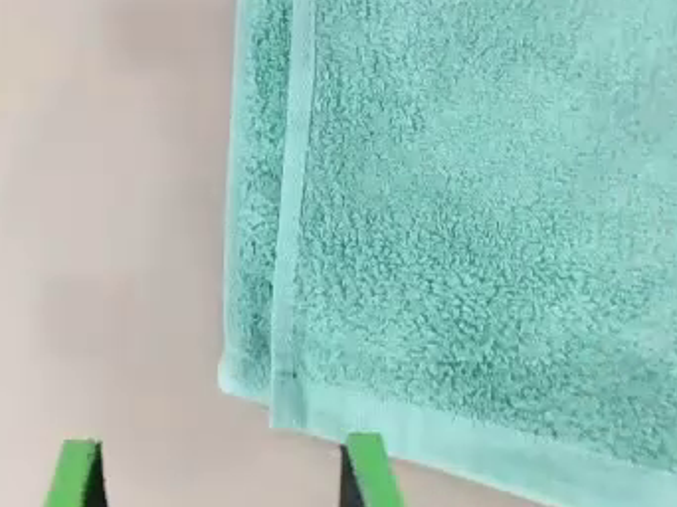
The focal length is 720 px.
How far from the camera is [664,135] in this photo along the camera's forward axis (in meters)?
0.180

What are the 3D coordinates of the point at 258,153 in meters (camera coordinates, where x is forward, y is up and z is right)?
(0.217, 0.031, -0.024)

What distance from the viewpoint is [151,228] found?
23.4 cm

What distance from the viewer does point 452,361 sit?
209 millimetres

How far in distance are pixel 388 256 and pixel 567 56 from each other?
7.7 cm

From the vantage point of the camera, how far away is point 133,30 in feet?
0.736

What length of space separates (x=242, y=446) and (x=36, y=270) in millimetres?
102

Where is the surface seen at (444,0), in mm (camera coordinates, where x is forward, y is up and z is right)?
(192, 70, 31)

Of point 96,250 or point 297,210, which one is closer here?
point 297,210

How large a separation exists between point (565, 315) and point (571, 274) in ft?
0.039

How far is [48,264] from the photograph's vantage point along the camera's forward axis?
0.251 meters

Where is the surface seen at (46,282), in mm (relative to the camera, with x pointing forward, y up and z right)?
(253, -10, -108)

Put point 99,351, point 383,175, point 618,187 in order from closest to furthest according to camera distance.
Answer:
1. point 618,187
2. point 383,175
3. point 99,351

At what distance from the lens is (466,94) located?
0.196 metres

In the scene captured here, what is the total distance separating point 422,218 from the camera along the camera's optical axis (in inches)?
8.07

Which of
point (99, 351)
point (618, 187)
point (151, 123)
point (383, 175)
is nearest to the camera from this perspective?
point (618, 187)

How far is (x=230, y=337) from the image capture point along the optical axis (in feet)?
0.757

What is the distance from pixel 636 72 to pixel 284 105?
10.3 centimetres

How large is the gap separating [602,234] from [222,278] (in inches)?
4.63

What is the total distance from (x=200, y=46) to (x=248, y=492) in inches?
5.92

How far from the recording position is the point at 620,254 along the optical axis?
0.619 feet

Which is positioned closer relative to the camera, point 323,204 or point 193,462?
point 323,204

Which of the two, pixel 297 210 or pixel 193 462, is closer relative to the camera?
pixel 297 210
